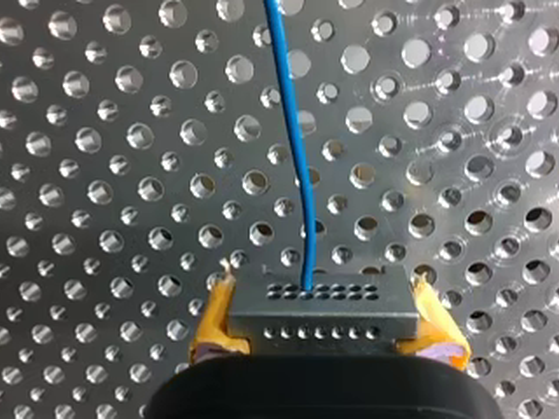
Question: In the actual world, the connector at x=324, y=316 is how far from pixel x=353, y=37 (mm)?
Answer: 103 millimetres

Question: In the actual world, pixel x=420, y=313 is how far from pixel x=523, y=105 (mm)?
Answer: 93 millimetres

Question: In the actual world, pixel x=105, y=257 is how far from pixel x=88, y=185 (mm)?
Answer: 29 millimetres

